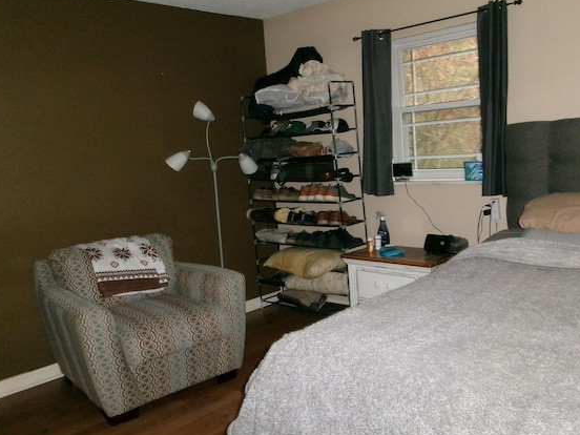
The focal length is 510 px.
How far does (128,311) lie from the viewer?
288 cm

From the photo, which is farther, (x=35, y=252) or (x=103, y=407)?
(x=35, y=252)

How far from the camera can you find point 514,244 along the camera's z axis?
232 centimetres

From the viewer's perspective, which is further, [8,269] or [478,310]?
[8,269]

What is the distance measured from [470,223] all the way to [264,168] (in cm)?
173

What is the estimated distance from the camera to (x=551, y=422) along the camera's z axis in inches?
39.4

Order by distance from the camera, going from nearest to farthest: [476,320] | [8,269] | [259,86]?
1. [476,320]
2. [8,269]
3. [259,86]

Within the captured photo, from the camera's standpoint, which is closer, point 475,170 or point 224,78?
point 475,170

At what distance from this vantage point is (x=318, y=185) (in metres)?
3.88

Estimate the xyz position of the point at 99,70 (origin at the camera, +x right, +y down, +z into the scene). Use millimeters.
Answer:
(-1300, -1001, 3524)

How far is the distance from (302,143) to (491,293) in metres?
2.40

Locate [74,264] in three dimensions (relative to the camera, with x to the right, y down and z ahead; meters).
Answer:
(-1.22, 0.26, 2.96)

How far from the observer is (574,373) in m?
1.17

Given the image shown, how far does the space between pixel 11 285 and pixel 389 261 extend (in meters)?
2.34

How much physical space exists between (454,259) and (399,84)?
175 cm

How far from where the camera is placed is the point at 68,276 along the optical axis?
293 cm

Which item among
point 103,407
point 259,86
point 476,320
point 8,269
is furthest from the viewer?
point 259,86

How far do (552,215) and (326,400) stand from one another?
1702 mm

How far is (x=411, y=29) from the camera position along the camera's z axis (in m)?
3.50

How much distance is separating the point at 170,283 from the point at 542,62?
2613 mm

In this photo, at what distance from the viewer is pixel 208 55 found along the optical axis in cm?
408

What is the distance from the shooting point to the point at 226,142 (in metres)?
4.23

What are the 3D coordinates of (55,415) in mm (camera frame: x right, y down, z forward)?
(-1272, 1073, 2851)
